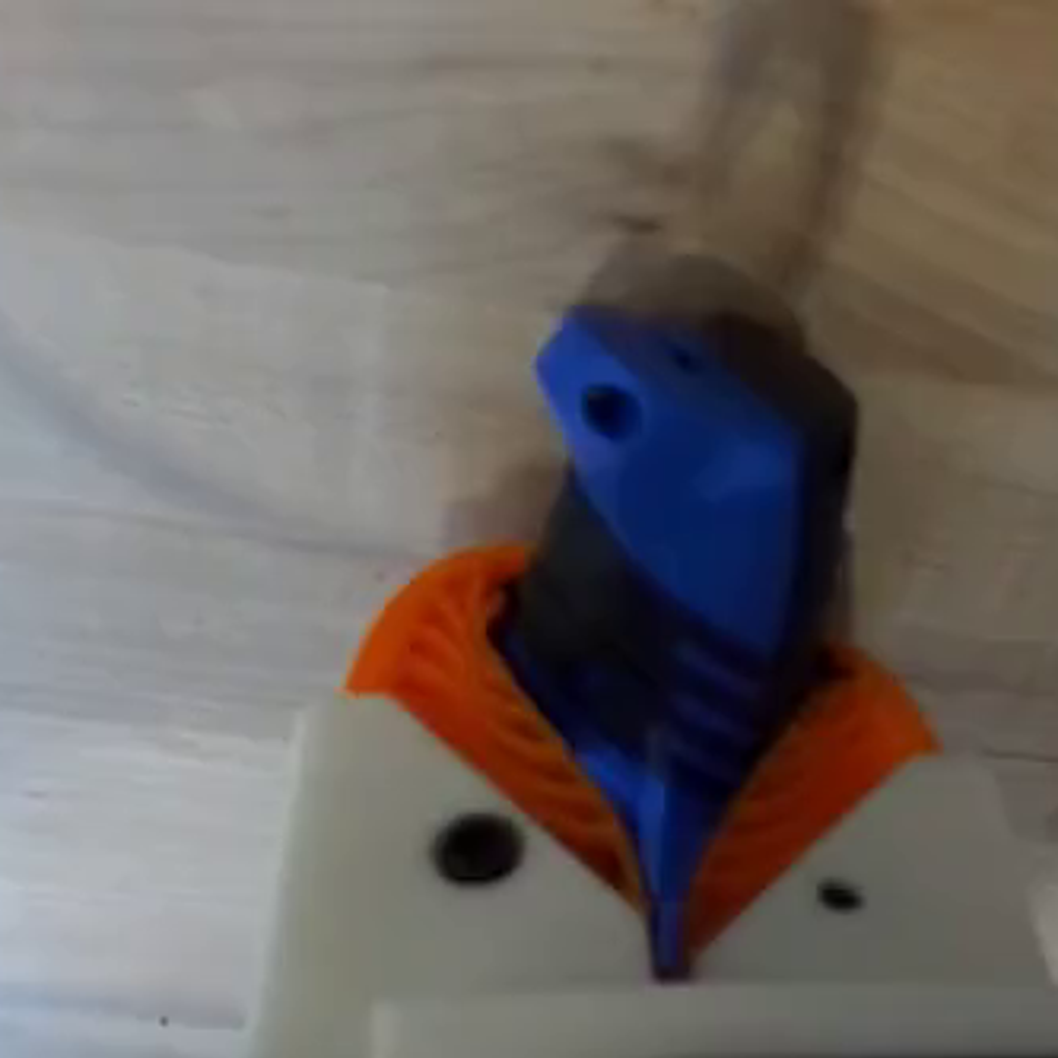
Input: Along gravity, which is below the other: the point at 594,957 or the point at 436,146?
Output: point at 436,146
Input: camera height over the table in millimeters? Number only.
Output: 165
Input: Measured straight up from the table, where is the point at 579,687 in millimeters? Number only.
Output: 45
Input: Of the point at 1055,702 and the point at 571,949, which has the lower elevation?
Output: point at 1055,702
